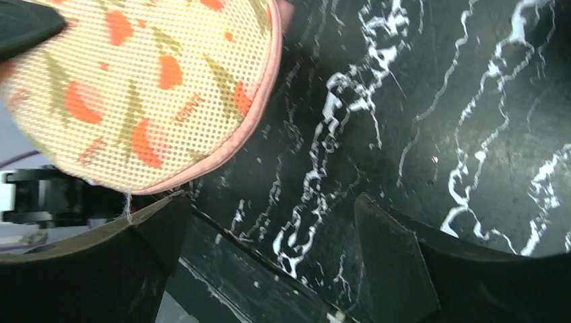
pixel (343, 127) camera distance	12 in
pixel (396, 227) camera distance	4 in
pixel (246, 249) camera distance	14 in
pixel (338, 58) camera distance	12 in
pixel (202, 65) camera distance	7 in
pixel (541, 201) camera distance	8 in
